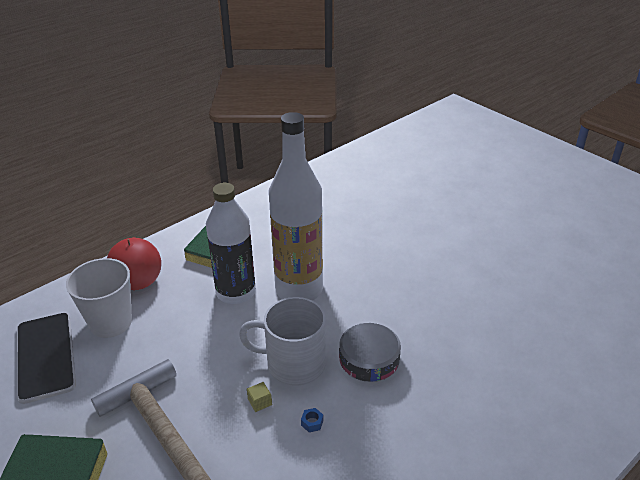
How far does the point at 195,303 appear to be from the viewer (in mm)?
1027

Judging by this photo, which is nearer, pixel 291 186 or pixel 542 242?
pixel 291 186

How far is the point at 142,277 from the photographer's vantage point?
1.012m

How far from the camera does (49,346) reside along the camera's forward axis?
94.9cm

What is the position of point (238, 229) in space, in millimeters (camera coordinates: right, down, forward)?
(-116, -15, 945)

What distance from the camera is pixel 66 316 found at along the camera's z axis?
3.267ft

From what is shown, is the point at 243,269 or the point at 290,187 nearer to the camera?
the point at 290,187

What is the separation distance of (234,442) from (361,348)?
0.209 m

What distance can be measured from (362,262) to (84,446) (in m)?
0.512

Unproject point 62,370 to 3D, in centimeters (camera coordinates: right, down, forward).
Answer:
(-35.6, 18.0, 91.4)

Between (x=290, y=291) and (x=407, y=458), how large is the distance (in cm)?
31.4

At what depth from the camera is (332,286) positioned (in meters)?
1.055

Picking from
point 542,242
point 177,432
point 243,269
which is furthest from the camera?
point 542,242

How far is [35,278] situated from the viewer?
2298 millimetres

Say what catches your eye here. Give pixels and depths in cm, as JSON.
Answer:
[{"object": "cube", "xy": [259, 396], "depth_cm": 85.6}, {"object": "mug", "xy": [287, 353], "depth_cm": 86.1}]

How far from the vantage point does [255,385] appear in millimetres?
870

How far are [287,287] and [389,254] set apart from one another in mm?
204

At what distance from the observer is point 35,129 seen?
3119mm
